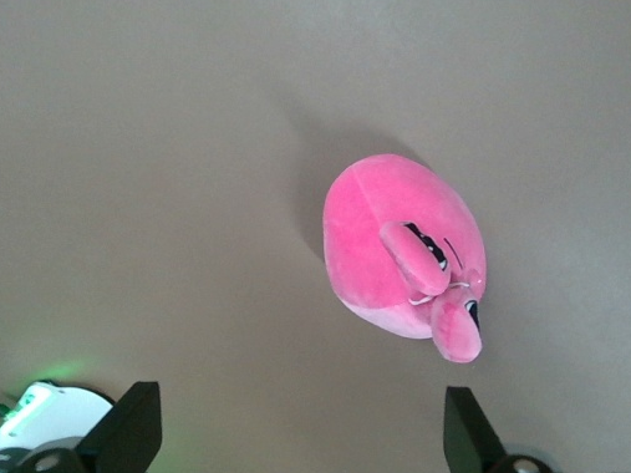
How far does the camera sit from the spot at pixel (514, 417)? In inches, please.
21.5 inches
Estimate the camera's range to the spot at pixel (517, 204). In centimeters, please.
48.2 centimeters
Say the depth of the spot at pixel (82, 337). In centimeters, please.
62.0 centimeters
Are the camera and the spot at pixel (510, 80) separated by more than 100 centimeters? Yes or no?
no
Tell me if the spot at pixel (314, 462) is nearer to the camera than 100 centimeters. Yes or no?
yes
